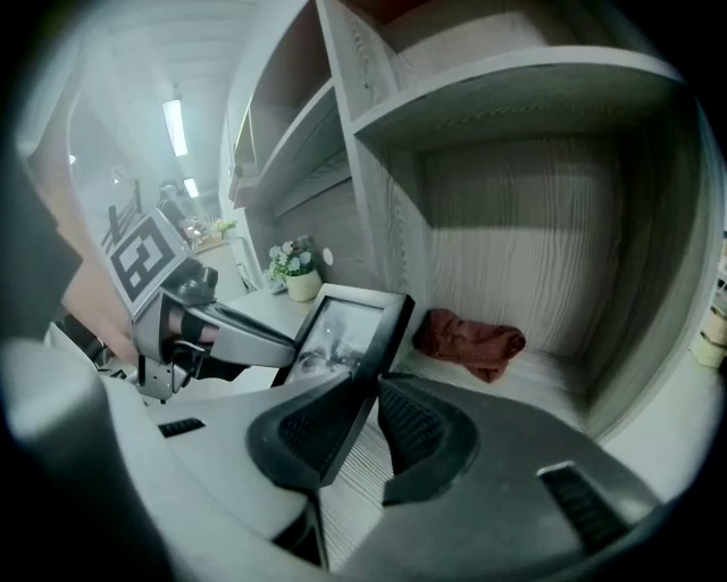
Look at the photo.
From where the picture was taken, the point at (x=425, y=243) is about 22.8 cm away.
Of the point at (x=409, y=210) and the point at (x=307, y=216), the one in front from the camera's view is the point at (x=409, y=210).
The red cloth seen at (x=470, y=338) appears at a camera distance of 20.1 cm.
